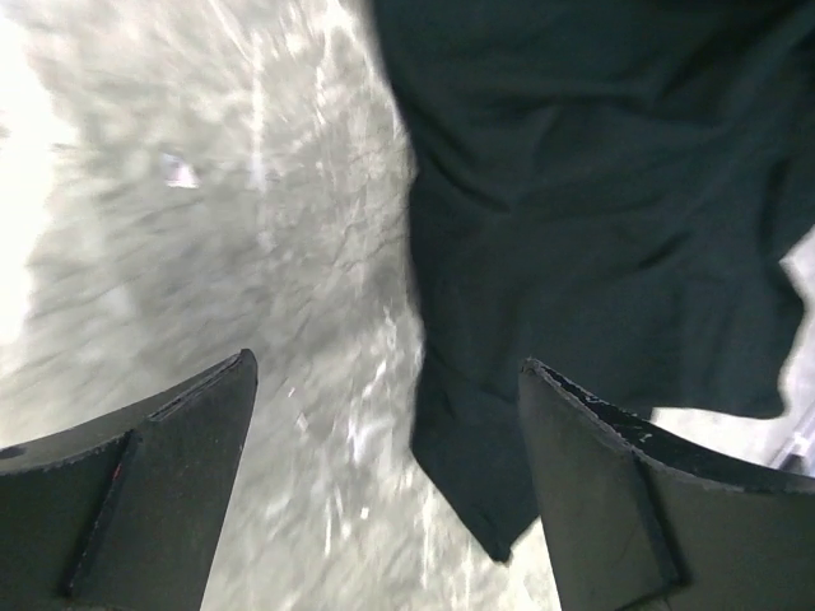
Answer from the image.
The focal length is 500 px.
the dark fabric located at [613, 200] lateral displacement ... 4.9 inches right
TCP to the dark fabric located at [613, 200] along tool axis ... 6.0 inches
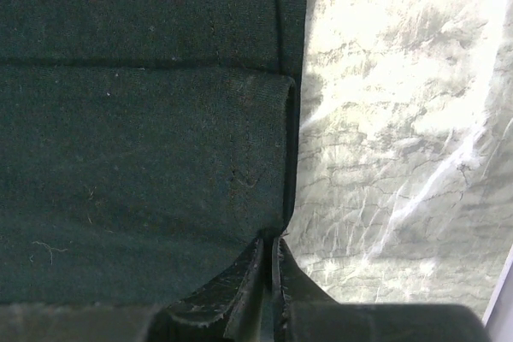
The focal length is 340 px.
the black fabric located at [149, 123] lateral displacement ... 1.7 inches left
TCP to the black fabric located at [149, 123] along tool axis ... 0.9 inches
